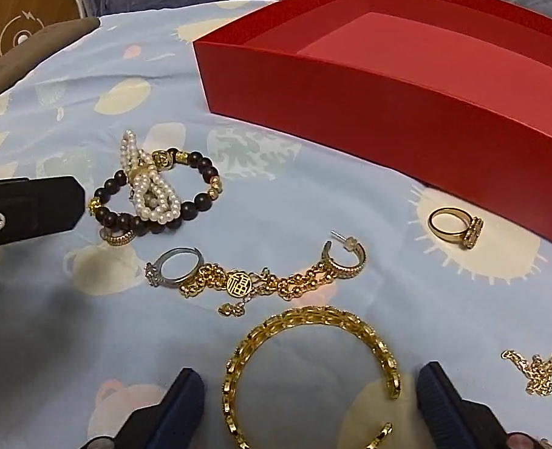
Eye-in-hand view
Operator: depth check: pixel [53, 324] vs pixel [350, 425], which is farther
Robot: pixel [53, 324]
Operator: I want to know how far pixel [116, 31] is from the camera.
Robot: 0.378m
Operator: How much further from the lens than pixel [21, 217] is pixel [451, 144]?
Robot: 0.051m
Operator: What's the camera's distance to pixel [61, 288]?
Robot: 0.148m
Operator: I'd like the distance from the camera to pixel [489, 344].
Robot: 0.114m
